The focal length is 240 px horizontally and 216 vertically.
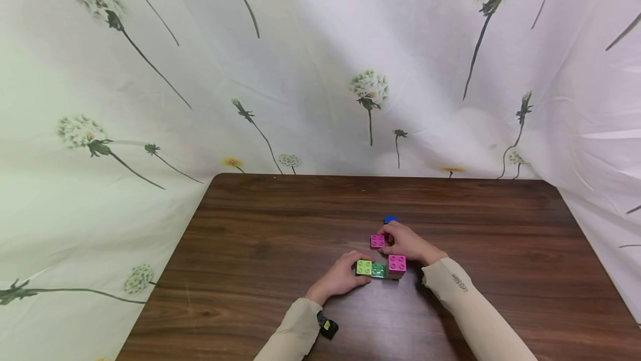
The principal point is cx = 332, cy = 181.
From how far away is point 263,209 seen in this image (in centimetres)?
67.5

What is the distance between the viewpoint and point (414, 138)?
1.642ft

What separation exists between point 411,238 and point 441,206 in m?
0.20

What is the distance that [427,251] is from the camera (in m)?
0.47

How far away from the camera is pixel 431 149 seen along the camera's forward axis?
0.53 m

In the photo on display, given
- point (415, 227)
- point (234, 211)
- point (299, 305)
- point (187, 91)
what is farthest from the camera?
point (234, 211)

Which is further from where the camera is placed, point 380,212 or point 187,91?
point 380,212

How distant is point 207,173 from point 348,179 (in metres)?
0.41

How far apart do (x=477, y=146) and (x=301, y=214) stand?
0.48 m

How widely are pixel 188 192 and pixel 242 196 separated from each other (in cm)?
13.7

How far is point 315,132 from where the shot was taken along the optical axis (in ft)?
1.90

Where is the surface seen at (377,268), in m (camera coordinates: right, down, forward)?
(0.099, 0.214, 0.529)

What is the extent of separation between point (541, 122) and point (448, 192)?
0.868 feet

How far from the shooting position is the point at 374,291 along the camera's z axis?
20.49 inches

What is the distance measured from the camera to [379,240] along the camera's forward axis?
56.8 cm

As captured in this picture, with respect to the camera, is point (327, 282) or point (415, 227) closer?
point (327, 282)

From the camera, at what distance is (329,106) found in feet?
1.64

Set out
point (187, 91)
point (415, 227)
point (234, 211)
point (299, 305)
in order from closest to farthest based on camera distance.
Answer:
point (299, 305) < point (187, 91) < point (415, 227) < point (234, 211)

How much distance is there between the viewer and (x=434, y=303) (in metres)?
0.50

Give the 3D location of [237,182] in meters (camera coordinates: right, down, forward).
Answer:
(-0.296, 0.007, 0.746)

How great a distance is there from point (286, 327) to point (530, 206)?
654mm

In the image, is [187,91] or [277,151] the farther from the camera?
[277,151]

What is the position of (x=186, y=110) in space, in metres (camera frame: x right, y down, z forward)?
(-0.318, -0.169, 0.525)
